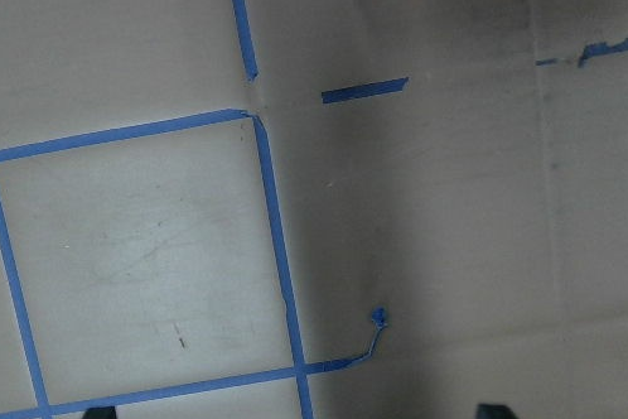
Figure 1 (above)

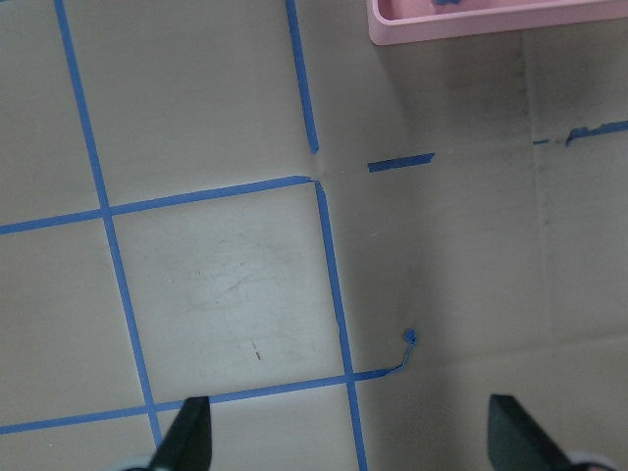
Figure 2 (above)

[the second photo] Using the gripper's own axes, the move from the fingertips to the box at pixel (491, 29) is 16.2 cm to the right, 23.2 cm up and 31.5 cm forward.
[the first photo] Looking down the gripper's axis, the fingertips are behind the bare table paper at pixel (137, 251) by 35.9 cm.
